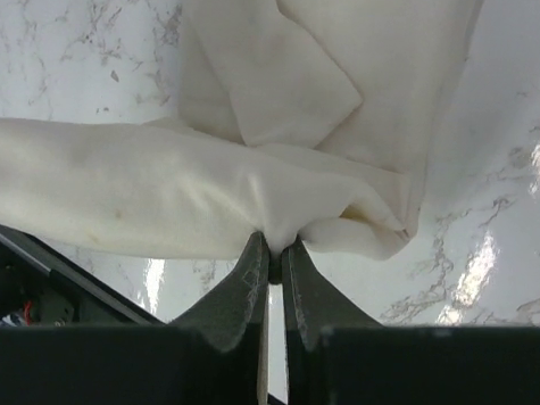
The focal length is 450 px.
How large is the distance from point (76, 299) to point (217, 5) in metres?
0.359

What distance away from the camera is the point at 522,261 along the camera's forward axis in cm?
27.9

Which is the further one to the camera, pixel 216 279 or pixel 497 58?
pixel 216 279

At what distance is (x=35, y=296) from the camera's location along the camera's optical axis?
52.4 cm

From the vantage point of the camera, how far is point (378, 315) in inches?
13.31

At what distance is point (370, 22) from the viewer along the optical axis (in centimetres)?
27.4

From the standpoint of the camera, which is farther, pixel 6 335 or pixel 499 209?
pixel 499 209

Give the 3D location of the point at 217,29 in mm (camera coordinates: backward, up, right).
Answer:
(-313, 124, -37)

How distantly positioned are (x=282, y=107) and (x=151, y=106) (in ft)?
0.442

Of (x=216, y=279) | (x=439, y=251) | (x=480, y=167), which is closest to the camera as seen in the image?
(x=480, y=167)

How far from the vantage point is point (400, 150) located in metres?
0.284

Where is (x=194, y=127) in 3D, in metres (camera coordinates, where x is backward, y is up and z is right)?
(-0.341, 0.057, -0.057)

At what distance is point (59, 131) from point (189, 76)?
0.169m

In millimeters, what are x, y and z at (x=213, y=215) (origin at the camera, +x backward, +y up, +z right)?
(-162, -5, -20)

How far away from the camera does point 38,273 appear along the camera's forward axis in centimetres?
51.5

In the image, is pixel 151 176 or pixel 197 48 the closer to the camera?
pixel 151 176

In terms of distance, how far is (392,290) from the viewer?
0.326 metres

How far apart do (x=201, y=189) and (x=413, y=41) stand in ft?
0.598

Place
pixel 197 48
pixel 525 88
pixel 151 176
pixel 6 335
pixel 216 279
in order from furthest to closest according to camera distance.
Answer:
pixel 216 279 > pixel 197 48 > pixel 525 88 > pixel 151 176 > pixel 6 335

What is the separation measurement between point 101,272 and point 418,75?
368 mm

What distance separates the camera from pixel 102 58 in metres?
0.387

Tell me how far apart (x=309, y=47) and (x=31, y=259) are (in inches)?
16.47

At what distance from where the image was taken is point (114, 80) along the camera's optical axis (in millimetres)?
388
